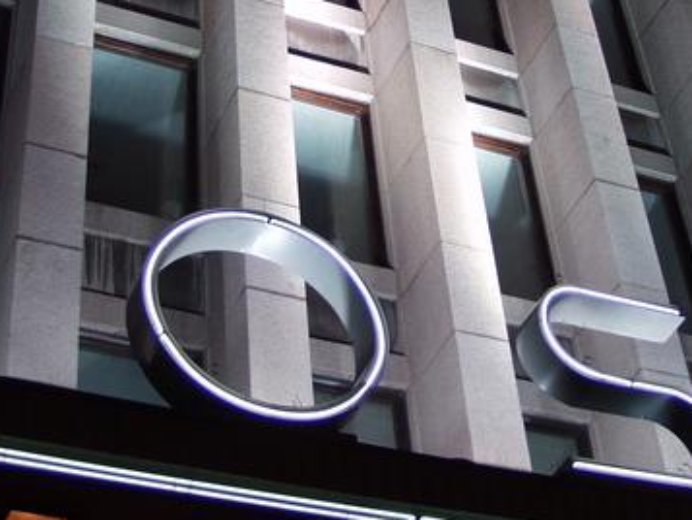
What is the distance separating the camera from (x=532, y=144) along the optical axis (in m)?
21.9

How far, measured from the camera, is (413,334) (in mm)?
18576

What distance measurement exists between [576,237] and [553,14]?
3.75m

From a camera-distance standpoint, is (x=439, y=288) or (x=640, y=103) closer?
(x=439, y=288)

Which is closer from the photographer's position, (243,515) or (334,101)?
(243,515)

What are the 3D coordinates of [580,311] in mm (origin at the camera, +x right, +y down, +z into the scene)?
(2442, 536, 15818)

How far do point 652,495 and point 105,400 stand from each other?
484 cm

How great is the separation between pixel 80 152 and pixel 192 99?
3.79 metres

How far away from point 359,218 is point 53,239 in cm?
545

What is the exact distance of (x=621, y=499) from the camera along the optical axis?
519 inches

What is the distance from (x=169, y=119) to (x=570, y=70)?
567 centimetres

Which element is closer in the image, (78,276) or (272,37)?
(78,276)

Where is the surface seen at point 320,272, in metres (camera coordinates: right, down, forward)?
(-0.24, 0.12, 14.59)

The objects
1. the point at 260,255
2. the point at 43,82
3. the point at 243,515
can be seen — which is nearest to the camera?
the point at 243,515

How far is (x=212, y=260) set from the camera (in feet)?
59.6

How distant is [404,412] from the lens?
18.6 m

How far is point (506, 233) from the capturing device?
70.0 feet

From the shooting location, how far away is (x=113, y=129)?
1971 cm

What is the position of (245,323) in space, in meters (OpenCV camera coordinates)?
(-1.08, 0.67, 16.62)

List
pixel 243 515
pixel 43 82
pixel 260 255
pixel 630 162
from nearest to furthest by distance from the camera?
1. pixel 243 515
2. pixel 260 255
3. pixel 43 82
4. pixel 630 162

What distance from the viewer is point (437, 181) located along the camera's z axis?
18962mm

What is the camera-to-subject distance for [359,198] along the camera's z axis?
67.6 feet

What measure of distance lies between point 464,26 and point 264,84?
19.7 feet
